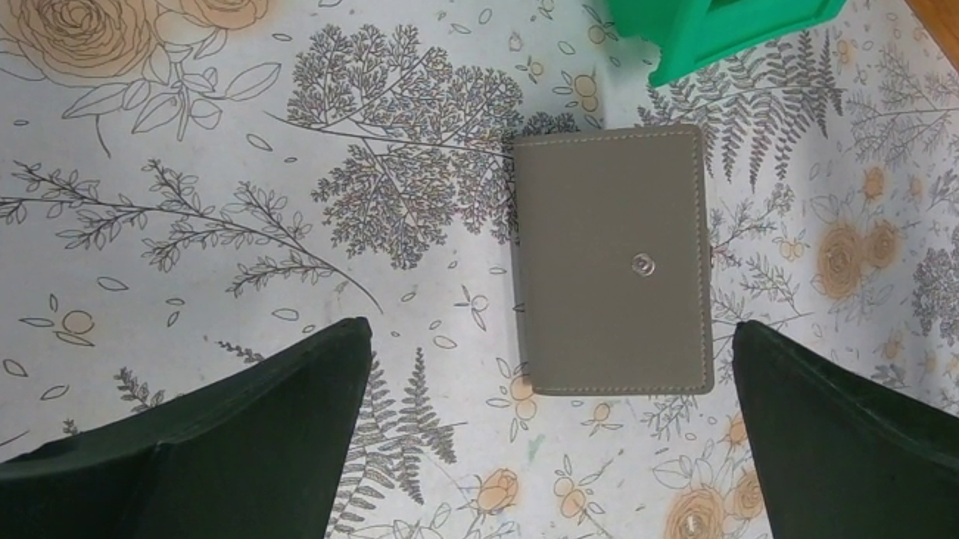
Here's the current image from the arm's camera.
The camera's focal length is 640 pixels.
Q1. With respect to the gripper, is the holder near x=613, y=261 located on the left or on the right?
A1. Right

Q2. Estimate the distance from the camera to the holder. Give it in mm.
A2. 247 mm

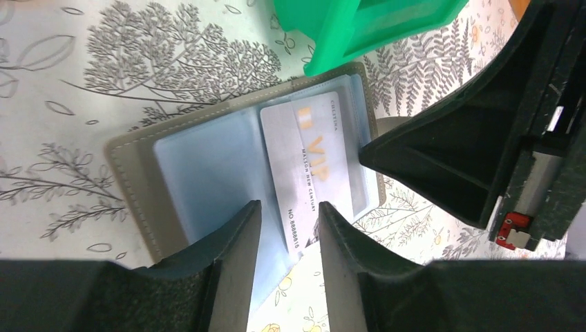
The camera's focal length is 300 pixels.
Q3. With respect to the gripper, is the open card holder near x=129, y=178 located on the left or on the right?
A3. Left

Q4. Estimate the distance from the camera to the silvery card near x=311, y=159. Give it in mm.
A4. 178 mm

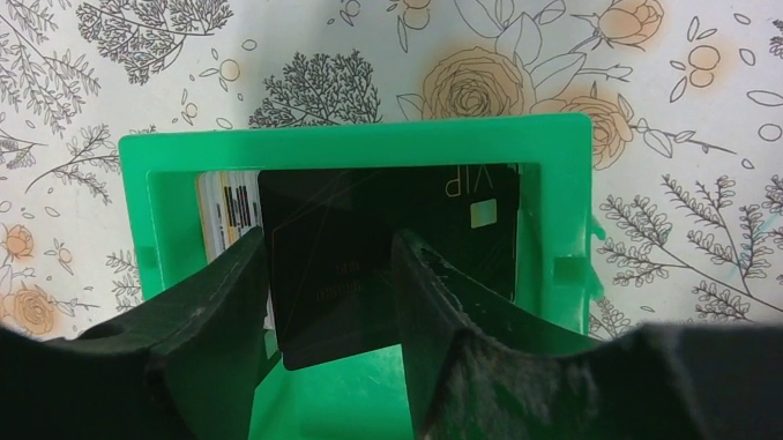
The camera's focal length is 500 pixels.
Q5. With respect to the gripper, is the pale card near x=225, y=210 located on the left or on the right?
A5. Left

Q6. Estimate the distance from the camera to the dark card near x=358, y=216. Give it in mm.
A6. 148 mm

